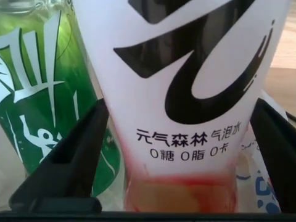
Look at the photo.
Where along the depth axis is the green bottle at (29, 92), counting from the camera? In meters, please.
Approximately 0.105 meters.
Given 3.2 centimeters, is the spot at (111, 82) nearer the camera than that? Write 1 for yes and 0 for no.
0
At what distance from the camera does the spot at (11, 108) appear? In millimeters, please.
I'd say 111 millimeters.
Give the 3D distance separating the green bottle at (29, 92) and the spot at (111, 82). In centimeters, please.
roughly 6.2 centimeters
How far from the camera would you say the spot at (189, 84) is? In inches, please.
Maybe 2.3 inches.
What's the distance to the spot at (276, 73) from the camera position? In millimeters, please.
356 millimeters or so.
